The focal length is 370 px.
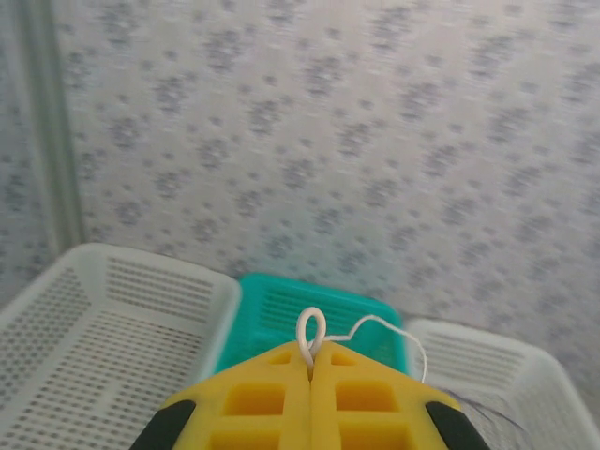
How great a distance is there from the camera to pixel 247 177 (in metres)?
0.503

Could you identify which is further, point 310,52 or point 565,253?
point 565,253

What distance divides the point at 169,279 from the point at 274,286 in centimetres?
16.3

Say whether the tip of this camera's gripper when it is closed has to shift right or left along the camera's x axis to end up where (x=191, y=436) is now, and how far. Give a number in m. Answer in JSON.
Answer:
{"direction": "left", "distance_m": 0.018}

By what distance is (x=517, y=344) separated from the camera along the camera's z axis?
0.599 metres

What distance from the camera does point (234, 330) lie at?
1.696 feet

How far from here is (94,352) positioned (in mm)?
527

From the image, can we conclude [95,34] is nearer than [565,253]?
Yes

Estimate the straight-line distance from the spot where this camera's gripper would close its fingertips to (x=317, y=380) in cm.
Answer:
2.3

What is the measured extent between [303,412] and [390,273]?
546 mm

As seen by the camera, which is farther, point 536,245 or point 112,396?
point 536,245

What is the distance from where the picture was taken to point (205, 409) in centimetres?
6.2

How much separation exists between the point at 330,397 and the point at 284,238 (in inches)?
19.49

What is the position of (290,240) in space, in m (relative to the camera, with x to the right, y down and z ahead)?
(-0.022, 0.023, 0.561)

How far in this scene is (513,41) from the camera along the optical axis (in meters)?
0.391

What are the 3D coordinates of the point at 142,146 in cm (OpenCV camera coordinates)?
(-21.4, -10.4, 48.4)

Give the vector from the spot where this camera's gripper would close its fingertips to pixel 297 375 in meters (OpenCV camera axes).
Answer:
(-0.003, -0.005, -0.020)

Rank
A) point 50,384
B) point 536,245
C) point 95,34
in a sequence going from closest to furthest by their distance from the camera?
point 95,34
point 50,384
point 536,245

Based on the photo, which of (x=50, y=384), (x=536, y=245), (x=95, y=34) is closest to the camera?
(x=95, y=34)

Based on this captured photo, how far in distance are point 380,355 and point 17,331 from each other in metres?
0.497

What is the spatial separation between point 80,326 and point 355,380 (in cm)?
60.7

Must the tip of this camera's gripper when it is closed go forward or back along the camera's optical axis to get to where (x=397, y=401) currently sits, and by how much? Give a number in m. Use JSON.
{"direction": "back", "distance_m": 0.029}

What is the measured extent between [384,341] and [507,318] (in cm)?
23.6

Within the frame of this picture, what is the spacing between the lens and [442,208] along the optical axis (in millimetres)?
515

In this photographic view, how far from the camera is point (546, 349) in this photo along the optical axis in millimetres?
675

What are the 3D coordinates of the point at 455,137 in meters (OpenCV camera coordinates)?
(0.187, -0.110, 0.455)

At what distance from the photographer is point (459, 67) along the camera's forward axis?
409mm
